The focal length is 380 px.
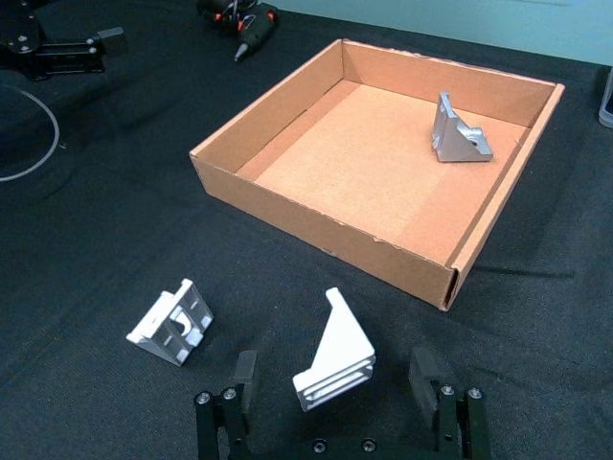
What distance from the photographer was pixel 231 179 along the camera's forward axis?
0.851 feet

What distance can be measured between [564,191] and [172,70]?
16.68 inches

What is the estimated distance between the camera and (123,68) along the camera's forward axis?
46.8cm

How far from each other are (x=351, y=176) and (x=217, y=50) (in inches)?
11.66

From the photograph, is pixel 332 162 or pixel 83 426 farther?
pixel 332 162

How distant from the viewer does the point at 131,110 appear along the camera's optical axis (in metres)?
0.400

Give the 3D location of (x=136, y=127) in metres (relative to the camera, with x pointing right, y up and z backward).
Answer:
(-0.170, 0.103, -0.377)

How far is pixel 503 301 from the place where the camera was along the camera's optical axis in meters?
0.217

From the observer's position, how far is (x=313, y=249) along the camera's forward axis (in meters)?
0.254

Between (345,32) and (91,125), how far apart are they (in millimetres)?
315

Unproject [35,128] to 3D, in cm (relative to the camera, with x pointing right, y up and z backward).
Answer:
(-28.4, 10.7, -39.3)

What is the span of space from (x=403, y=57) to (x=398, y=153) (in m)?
0.100

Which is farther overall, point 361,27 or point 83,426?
point 361,27

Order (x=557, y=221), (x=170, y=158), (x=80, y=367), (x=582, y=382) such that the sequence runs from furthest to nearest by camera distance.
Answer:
(x=170, y=158), (x=557, y=221), (x=80, y=367), (x=582, y=382)

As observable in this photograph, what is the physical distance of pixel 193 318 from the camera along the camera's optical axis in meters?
0.207

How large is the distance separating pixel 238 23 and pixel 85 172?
10.72 inches

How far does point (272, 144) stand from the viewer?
1.091 ft

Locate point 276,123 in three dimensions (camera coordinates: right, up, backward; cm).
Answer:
(-2.6, 9.5, -33.2)

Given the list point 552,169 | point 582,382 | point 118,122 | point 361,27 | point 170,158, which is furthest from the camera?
point 361,27

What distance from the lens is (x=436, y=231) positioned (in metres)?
0.252

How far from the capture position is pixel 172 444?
7.33 inches

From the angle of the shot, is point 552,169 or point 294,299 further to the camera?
point 552,169

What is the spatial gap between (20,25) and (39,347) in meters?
0.227
